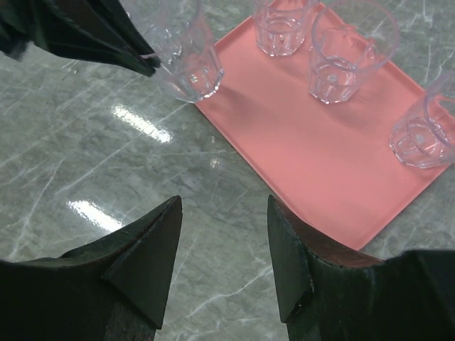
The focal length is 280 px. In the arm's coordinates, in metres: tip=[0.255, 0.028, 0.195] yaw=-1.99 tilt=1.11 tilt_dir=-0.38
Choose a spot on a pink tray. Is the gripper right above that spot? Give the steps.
Pink tray: at (324, 156)
Spot straight below the gripper: (241, 221)
Gap right in the picture ≈ 0.101 m
Gap up in the picture ≈ 0.078 m
Picture right, in the arm's axes = (cos(yaw), sin(yaw)) = (cos(-1.99), sin(-1.99)) = (-0.407, -0.913)
Picture up, in the arm's axes = (-sin(yaw), cos(yaw)) = (0.913, -0.407)
Move = gap right × picture right + gap up × picture up = 0.101 × (-0.407, -0.913) + 0.078 × (0.913, -0.407) = (0.030, -0.124) m
Goal = tip + move = (0.255, 0.028) + (0.030, -0.124) = (0.285, -0.096) m
Distance to move = √(0.030² + (-0.124)²) = 0.128 m
Lined up (within 0.02 m)? 0.128 ≥ 0.02, so no
